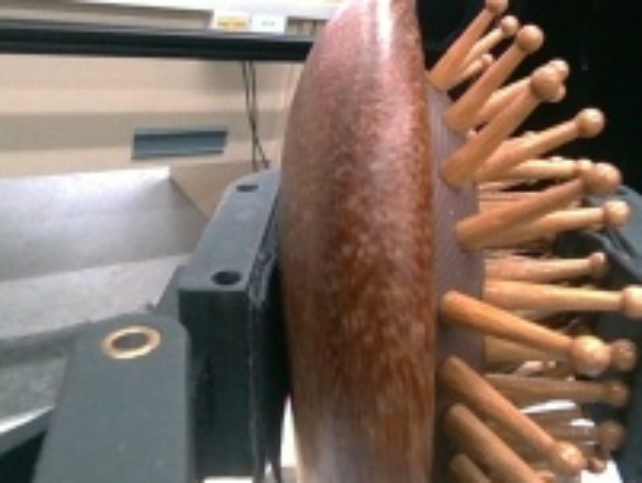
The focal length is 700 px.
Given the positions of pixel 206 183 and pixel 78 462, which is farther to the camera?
pixel 206 183

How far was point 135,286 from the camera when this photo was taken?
5.377 ft

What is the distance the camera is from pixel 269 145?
1.616 metres

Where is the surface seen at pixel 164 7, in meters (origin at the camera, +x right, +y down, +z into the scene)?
(-0.289, -0.432, 1.266)

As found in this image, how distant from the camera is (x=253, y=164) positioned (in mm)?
1645

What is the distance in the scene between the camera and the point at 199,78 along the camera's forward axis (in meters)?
1.427

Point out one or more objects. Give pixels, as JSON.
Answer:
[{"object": "small yellowish sticker", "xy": [231, 23]}]

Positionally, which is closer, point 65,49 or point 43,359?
point 65,49

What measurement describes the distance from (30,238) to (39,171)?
40.6 cm

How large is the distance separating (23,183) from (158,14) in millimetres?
880

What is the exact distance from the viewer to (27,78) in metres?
1.250

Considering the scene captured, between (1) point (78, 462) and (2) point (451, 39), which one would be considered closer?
(1) point (78, 462)

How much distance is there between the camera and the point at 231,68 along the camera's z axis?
1.452m

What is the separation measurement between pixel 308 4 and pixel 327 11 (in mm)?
62

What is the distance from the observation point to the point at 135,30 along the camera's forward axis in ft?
3.207

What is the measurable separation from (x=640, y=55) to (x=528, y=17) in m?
0.228

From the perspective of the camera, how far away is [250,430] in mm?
80

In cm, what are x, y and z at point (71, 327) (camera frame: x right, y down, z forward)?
(-51.3, 17.5, 147.6)
